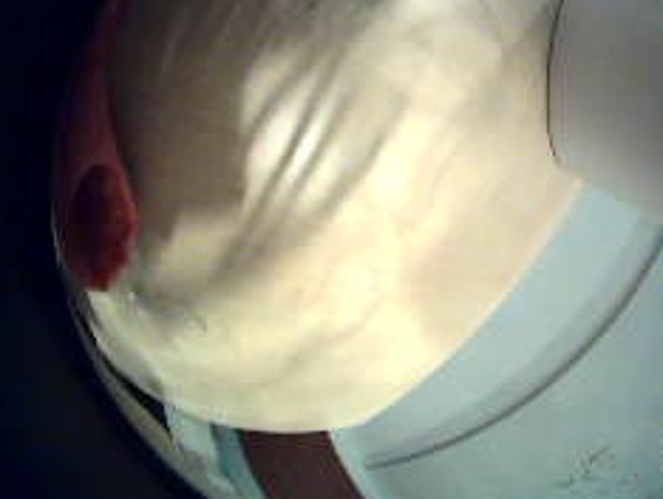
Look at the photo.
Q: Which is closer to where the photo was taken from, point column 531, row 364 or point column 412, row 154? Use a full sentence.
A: In this photo, of point column 531, row 364 and point column 412, row 154, the one closer to the camera is point column 412, row 154.
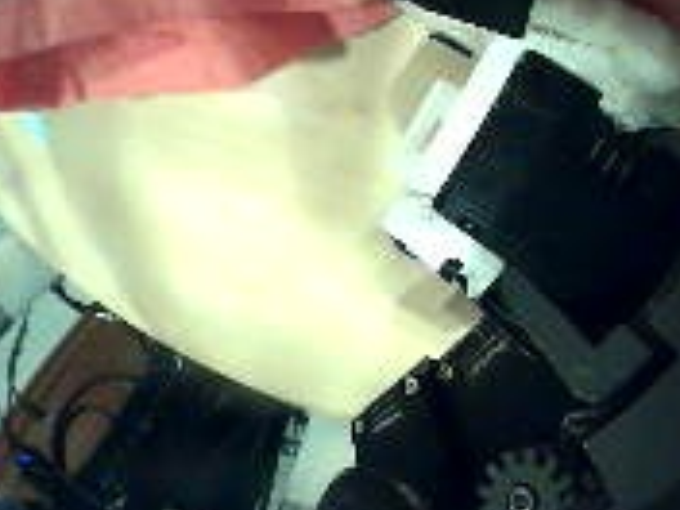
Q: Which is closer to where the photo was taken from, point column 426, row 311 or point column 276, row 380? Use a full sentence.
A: In this photo, of point column 426, row 311 and point column 276, row 380, the one closer to the camera is point column 426, row 311.
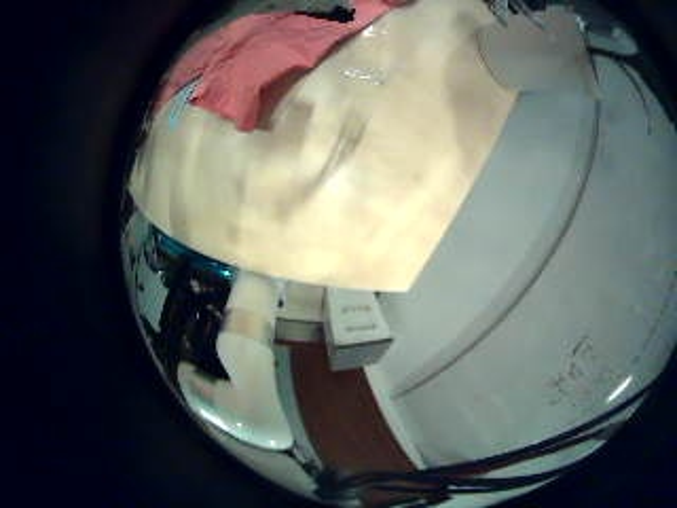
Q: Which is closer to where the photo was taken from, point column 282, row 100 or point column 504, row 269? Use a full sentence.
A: In this photo, of point column 282, row 100 and point column 504, row 269, the one closer to the camera is point column 282, row 100.
